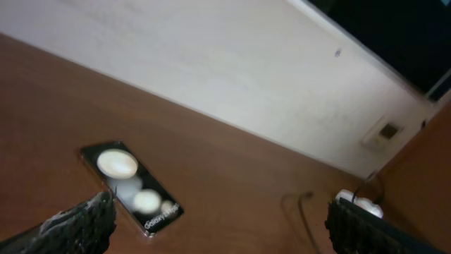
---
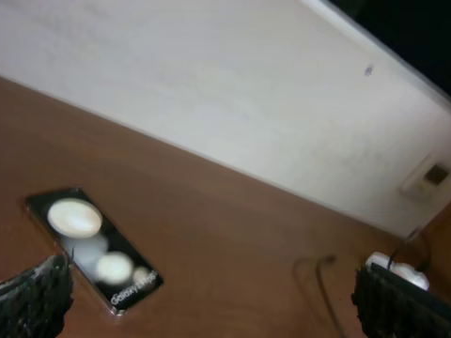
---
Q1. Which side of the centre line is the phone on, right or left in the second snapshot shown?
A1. Left.

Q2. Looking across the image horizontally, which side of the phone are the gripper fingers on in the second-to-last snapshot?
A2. Right.

